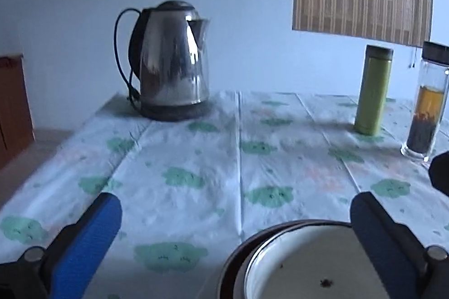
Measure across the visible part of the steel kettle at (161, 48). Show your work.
Real span ≈ 24.4 cm
Edge pixels: (161, 3), (161, 120)
Span in the image = 120 − 3 = 117 px
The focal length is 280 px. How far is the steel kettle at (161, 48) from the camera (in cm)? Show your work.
Depth = focal length × real span / span in the image = 280 × 24.4 / 117 = 58.4 cm
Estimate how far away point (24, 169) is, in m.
1.586
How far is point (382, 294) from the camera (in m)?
0.143
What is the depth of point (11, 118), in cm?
169.1
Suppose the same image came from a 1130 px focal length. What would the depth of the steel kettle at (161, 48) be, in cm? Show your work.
Depth = focal length × real span / span in the image = 1130 × 24.4 / 117 = 235.7 cm
